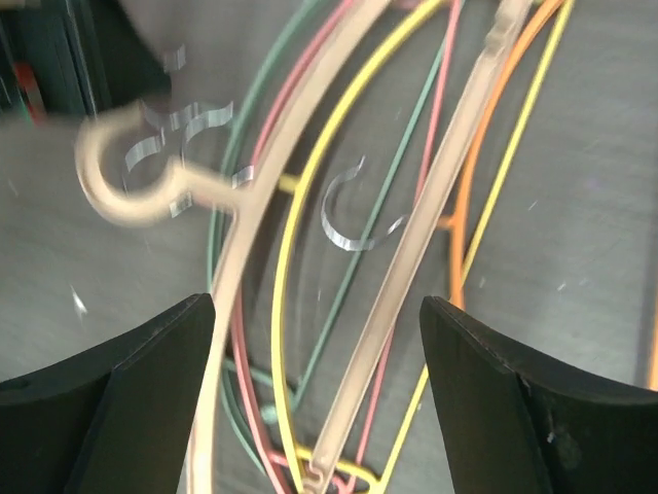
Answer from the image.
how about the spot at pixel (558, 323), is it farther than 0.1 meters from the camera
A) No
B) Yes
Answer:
B
